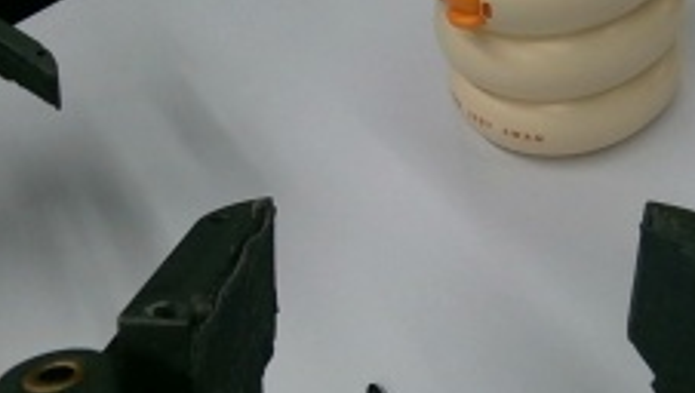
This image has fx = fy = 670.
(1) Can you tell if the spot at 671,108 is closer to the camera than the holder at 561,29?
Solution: no
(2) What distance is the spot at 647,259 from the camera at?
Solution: 94 mm
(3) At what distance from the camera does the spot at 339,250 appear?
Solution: 295 mm
